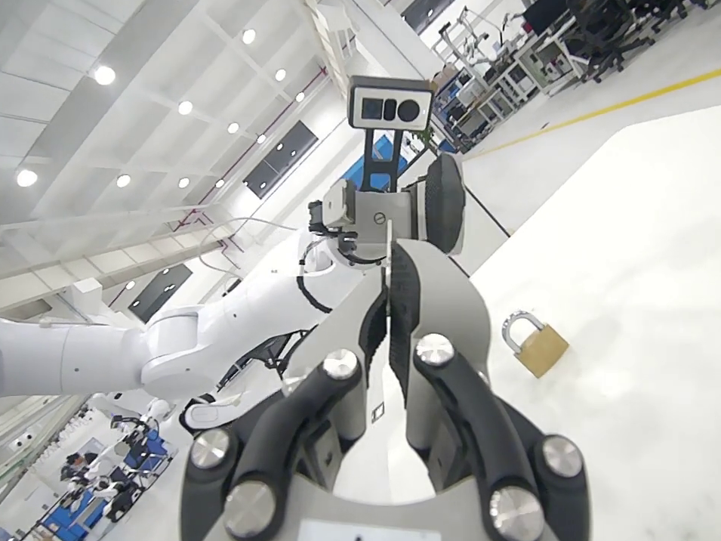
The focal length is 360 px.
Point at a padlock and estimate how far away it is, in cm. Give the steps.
Position in the image: (538, 344)
Edges: (515, 356), (547, 324)
Span in pixels = sqrt((547 - 515)**2 + (356 - 324)**2) = 45 px
Actual span ~ 4.3 cm
Distance from the camera = focal length * actual span / span in pixels = 360 * 4.3 / 45 = 34.4 cm
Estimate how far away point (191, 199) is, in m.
5.967
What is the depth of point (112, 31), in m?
2.912
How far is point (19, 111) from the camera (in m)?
2.778
